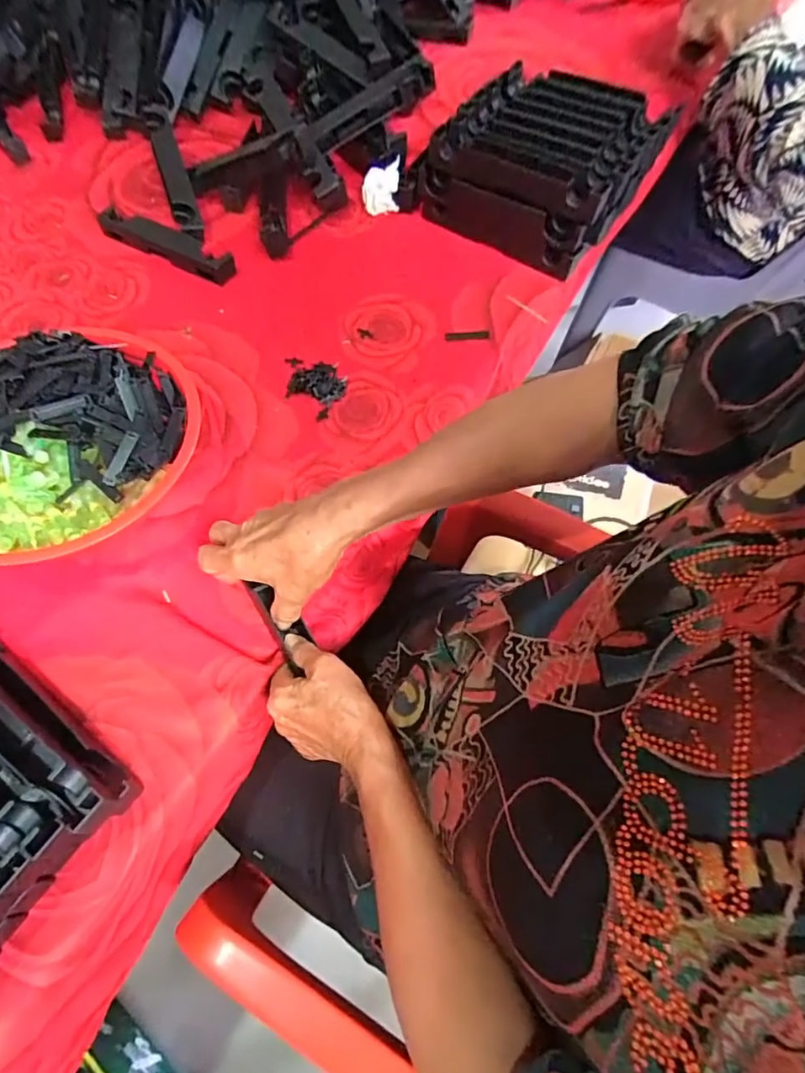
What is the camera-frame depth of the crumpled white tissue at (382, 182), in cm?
62.9
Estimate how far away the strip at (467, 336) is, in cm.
55.4
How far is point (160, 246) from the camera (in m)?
0.61
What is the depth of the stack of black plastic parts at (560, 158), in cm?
58.6
